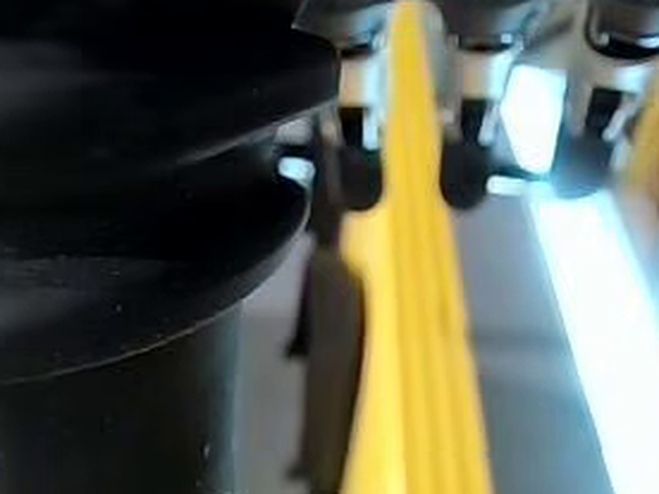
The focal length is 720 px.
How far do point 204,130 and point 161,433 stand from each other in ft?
0.081

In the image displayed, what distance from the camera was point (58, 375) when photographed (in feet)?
0.168

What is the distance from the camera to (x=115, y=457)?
0.057 metres

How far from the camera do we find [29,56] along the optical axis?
0.046 m

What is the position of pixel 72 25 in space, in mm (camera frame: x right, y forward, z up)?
(-16, 47, 14)

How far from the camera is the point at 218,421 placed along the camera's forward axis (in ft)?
0.213

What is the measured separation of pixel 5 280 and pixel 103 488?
20 millimetres

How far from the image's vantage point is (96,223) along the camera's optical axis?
5.1 cm

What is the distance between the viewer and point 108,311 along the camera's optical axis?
0.051 meters

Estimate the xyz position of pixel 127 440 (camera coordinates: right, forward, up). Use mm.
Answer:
(-16, 57, -15)

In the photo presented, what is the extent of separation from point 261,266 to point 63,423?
0.063 feet

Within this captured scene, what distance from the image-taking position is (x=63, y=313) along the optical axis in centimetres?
4.9

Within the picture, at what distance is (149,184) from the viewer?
0.171 feet

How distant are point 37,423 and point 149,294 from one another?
0.041ft

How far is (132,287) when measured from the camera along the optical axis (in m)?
0.052

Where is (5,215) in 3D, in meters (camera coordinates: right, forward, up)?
(-0.021, 0.048, 0.002)
